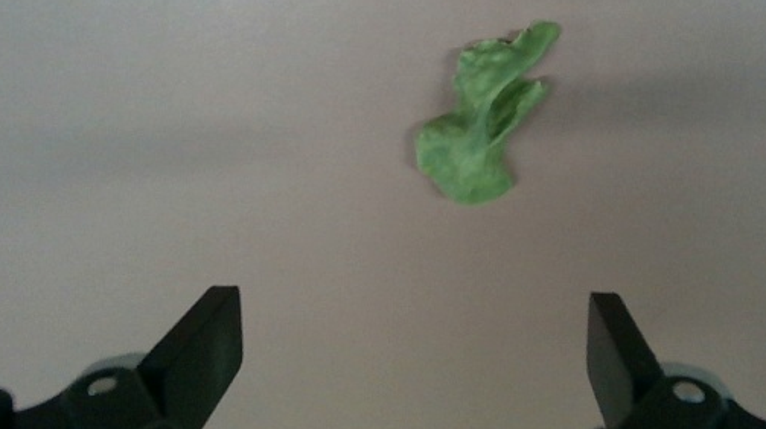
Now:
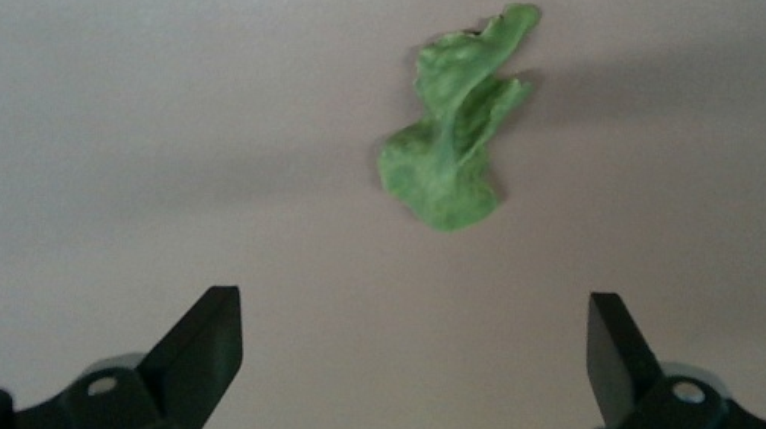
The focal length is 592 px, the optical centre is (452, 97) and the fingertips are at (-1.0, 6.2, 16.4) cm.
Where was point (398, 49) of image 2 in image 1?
[441, 50]
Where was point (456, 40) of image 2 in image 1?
[492, 46]
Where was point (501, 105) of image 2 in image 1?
[526, 102]
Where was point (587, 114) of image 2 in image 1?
[590, 116]
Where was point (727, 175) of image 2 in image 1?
[700, 176]
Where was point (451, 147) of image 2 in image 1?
[484, 132]
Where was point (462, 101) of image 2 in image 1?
[496, 95]
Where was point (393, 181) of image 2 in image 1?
[427, 160]
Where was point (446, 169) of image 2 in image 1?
[479, 150]
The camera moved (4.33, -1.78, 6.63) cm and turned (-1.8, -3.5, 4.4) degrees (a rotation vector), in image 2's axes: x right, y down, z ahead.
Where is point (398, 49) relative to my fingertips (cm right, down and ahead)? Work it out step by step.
In image 1: (441, 50)
Lens distortion: small
Without the rotation = (441, 50) rotated by (1.8, 3.5, -4.4) degrees = (473, 31)
Shift in x = 473 - 398 = 75 px
Pixels from centre = 473 - 452 = 21 px
Depth = (focal length * move right - pixels from centre * move ahead) / shift = (592 * 4.33 - 21 * 6.63) / 75 = (2563.36 - 139.23) / 75 = 2424.13 / 75 = 32.3 cm
Right of the camera = (x - centre x) * depth / focal length = (398 - 452) * 32.3 / 592 = -2.9 cm
Down from the camera = (y - centre y) * depth / focal length = (49 - 97) * 32.3 / 592 = -2.6 cm
From the fingertips = (right, down, depth) - fingertips = (-2.9, -2.6, 32.3) - (-1.0, 6.2, 16.4) = (-1.9, -8.8, 15.9) cm
Between the fingers? no
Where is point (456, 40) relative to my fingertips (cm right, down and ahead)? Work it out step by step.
In image 1: (492, 46)
Lens distortion: small
Without the rotation = (492, 46) rotated by (1.8, 3.5, -4.4) degrees = (524, 23)
Shift in x = 524 - 456 = 68 px
Pixels from centre = 524 - 452 = 72 px
Depth = (focal length * move right - pixels from centre * move ahead) / shift = (592 * 4.33 - 72 * 6.63) / 68 = (2563.36 - 477.36) / 68 = 2086 / 68 = 30.7 cm
Right of the camera = (x - centre x) * depth / focal length = (456 - 452) * 30.7 / 592 = 0.2 cm
Down from the camera = (y - centre y) * depth / focal length = (40 - 97) * 30.7 / 592 = -3.0 cm
From the fingertips = (right, down, depth) - fingertips = (0.2, -3.0, 30.7) - (-1.0, 6.2, 16.4) = (1.2, -9.2, 14.3) cm
Between the fingers? no
